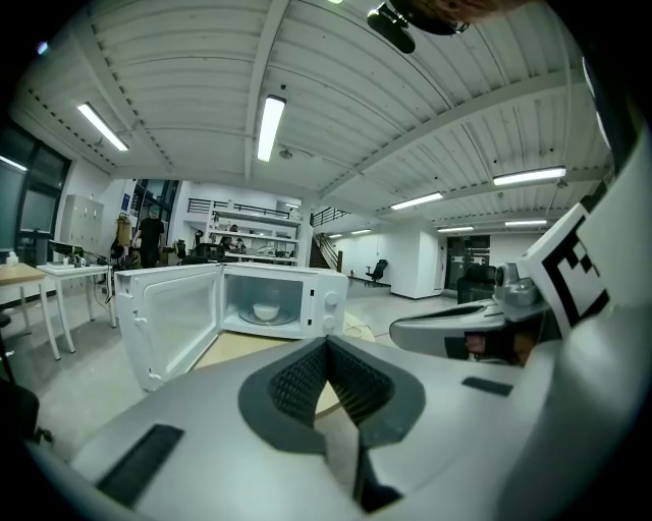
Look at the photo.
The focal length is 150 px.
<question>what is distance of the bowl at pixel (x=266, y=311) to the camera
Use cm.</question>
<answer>~53.7 cm</answer>
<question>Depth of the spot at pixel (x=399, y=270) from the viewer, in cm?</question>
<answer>~505.3 cm</answer>
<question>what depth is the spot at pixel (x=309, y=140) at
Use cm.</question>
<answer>~206.3 cm</answer>
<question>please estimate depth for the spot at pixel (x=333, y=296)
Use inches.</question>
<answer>~18.4 in</answer>
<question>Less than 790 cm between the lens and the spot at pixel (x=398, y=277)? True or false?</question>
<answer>true</answer>
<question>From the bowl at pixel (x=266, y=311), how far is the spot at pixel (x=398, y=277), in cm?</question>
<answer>~534.7 cm</answer>
